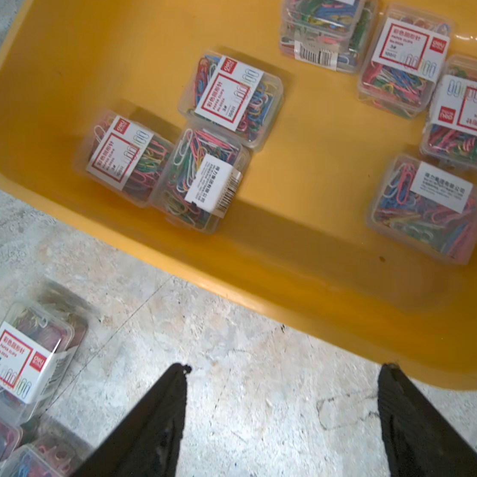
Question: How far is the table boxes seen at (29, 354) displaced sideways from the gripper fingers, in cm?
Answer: Left 18.0 cm

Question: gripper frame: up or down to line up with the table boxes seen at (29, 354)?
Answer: Down

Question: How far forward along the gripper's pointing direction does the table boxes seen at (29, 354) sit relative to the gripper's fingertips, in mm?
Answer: 80 mm

